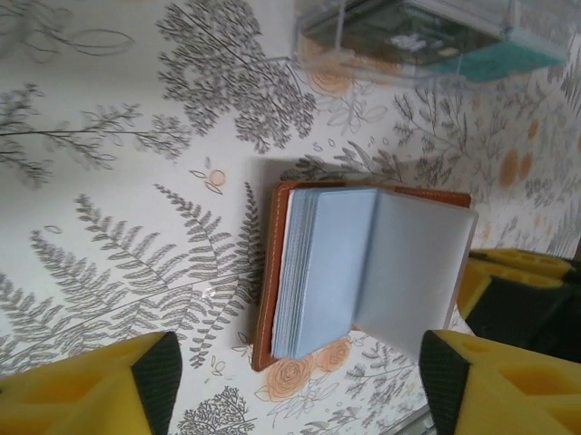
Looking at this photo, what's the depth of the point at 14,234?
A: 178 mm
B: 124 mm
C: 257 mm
B
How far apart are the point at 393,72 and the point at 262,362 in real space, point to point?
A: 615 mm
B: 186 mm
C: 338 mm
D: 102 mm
B
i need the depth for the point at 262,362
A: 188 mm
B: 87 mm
A
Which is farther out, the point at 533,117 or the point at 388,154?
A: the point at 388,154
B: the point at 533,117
B
